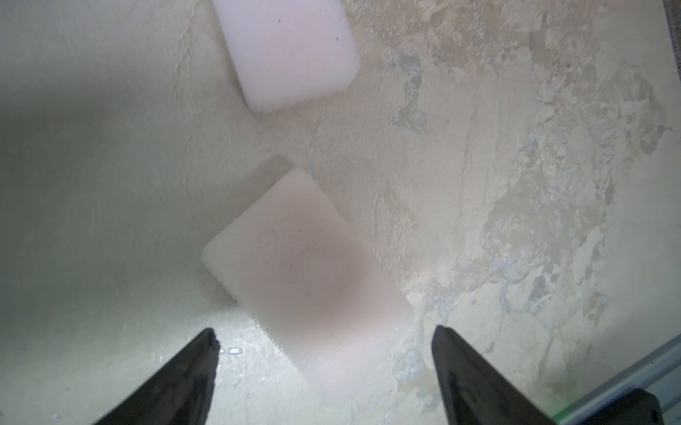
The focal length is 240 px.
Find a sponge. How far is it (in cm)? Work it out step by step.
Location: (292, 49)
Opposite edges: (231, 59), (348, 23)
Size in the image = √((348 − 231)² + (59 − 23)²) = 122 px
True size ≈ 6.6 cm
Depth = focal length × true size ÷ size in the image = 240 × 6.6 ÷ 122 = 13.0 cm
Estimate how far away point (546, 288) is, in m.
0.198
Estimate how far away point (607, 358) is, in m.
0.213
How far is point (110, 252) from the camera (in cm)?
12.8
